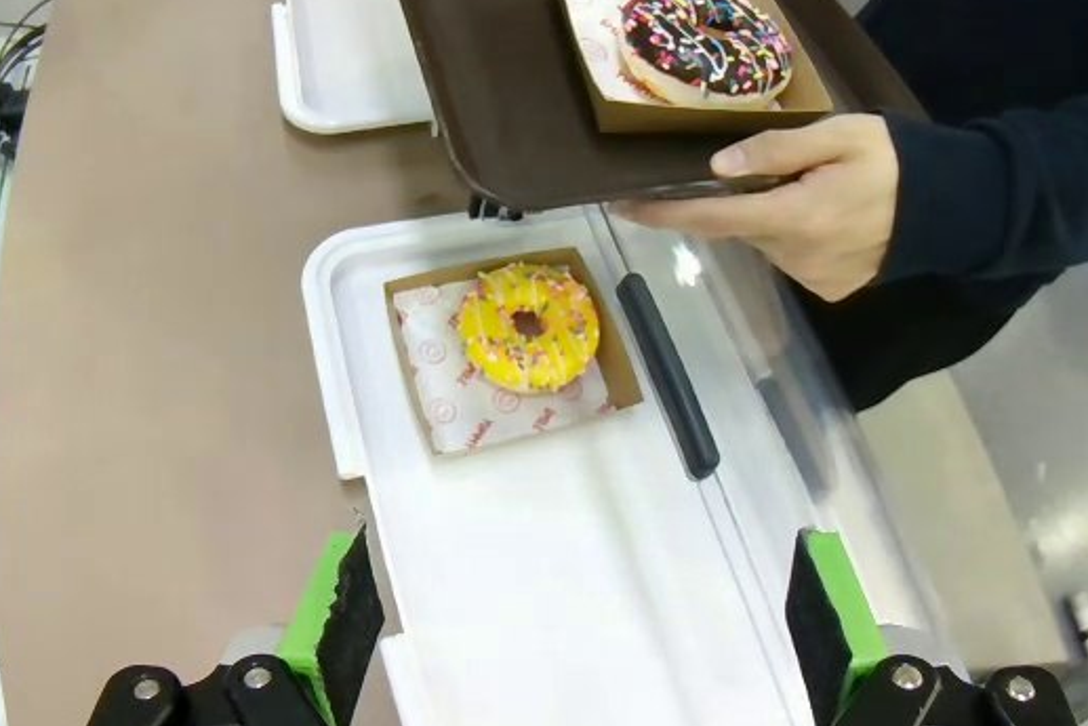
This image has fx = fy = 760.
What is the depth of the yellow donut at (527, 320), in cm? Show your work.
Real size ≈ 9.3 cm
Edges: (459, 327), (598, 327)
Size in the image = 598 - 459 = 139 px
Depth = focal length × real size / size in the image = 760 × 9.3 / 139 = 50.8 cm
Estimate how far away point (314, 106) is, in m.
0.598
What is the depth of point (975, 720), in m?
0.085
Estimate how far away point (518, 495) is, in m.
0.473
